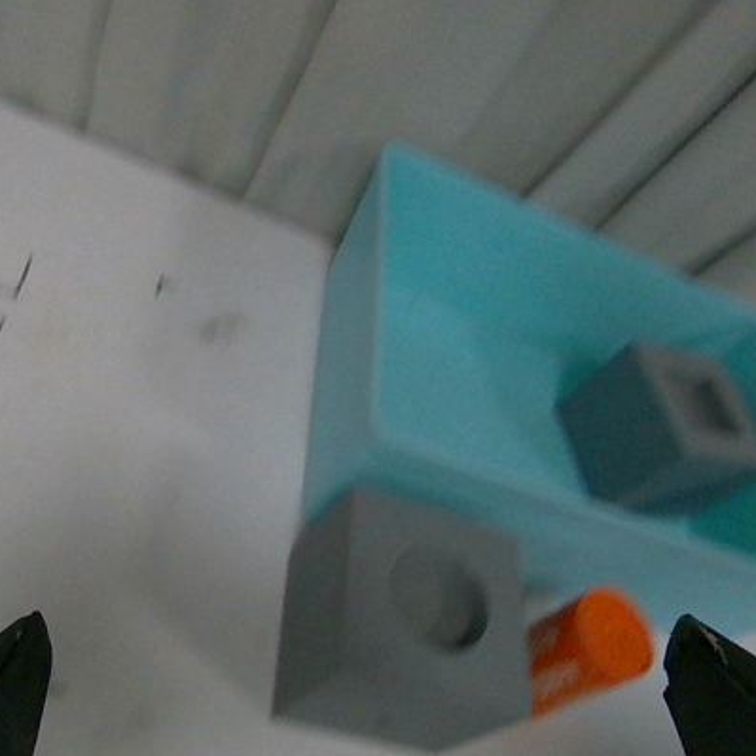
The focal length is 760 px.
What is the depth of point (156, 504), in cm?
39.8
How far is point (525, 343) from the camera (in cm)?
58.5
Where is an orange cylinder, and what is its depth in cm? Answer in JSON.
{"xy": [592, 647], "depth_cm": 34.6}
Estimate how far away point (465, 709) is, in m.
0.31
